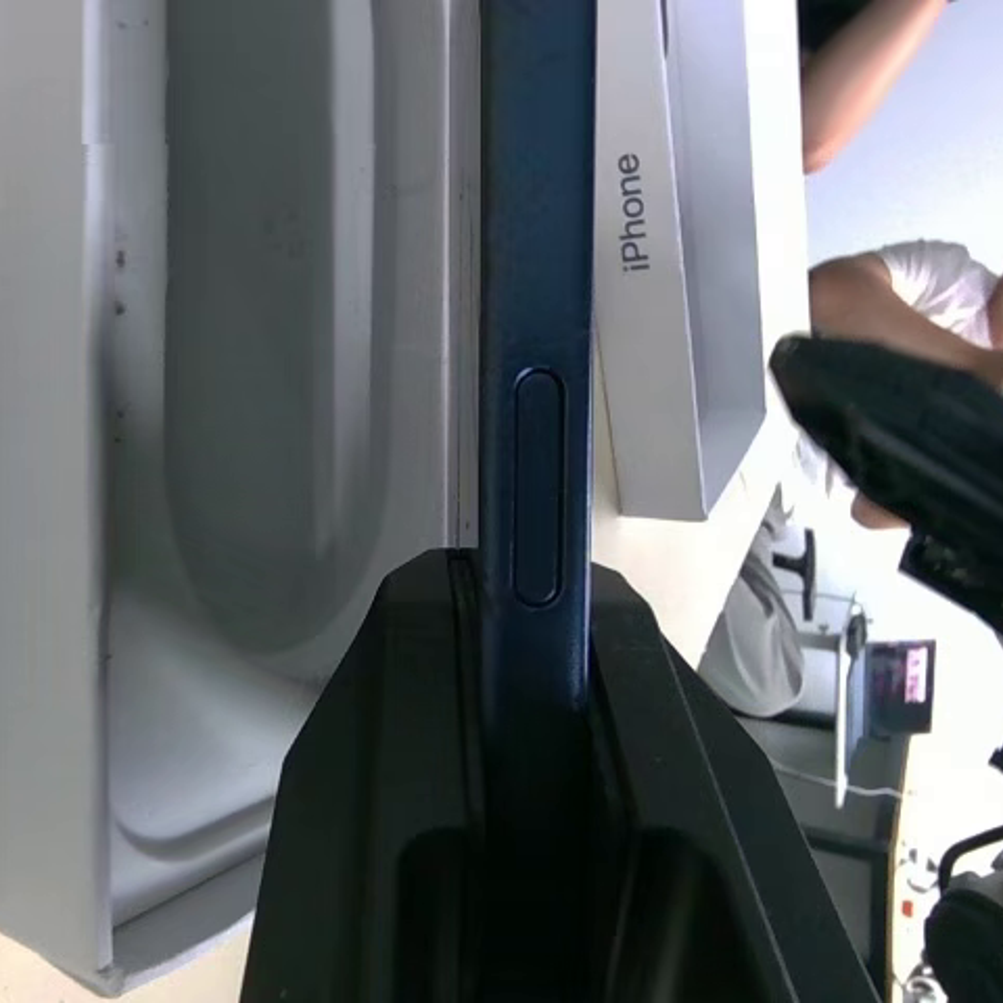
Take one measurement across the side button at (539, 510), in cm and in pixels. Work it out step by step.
Physical size ≈ 1.9 cm
Opposite edges: (539, 368), (539, 607)
Size in the image = 607 - 368 = 239 px
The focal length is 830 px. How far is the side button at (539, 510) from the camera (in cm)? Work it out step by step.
Depth = focal length · physical size / size in the image = 830 · 1.9 / 239 = 6.6 cm
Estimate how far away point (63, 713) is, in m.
0.09
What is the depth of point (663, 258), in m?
0.23
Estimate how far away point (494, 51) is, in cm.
6.6
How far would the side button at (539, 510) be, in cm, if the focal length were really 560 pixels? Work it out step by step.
Depth = focal length · physical size / size in the image = 560 · 1.9 / 239 = 4.5 cm
